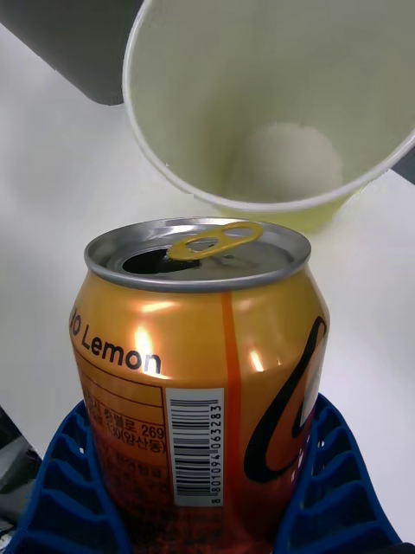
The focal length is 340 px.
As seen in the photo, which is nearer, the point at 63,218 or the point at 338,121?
the point at 338,121

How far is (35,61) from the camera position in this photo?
22.61 inches

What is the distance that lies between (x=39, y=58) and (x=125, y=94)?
471mm

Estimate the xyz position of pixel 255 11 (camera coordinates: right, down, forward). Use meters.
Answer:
(0.043, -0.226, 0.283)

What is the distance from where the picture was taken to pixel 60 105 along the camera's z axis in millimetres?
549

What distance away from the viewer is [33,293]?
0.51m

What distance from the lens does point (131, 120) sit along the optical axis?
239mm

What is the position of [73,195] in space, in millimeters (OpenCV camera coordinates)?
(-201, -130, 520)

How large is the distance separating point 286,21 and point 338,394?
383 mm

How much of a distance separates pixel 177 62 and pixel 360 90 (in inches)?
6.91

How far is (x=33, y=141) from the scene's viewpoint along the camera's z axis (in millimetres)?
553

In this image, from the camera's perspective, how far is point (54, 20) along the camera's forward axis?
0.36m

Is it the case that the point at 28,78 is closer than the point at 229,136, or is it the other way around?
the point at 229,136

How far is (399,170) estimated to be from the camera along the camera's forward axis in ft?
1.35

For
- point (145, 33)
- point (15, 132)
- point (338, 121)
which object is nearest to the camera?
point (145, 33)

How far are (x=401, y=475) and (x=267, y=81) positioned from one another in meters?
0.45

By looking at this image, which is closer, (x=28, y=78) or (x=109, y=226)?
(x=109, y=226)

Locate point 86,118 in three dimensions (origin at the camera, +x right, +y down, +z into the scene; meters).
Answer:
(-0.186, -0.255, 0.533)

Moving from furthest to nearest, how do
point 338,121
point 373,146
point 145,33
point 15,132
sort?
point 15,132
point 338,121
point 373,146
point 145,33

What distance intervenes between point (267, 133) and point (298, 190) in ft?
0.28

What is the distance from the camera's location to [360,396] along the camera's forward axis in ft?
1.28

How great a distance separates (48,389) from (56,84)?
486 millimetres

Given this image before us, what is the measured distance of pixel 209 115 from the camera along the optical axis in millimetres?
355
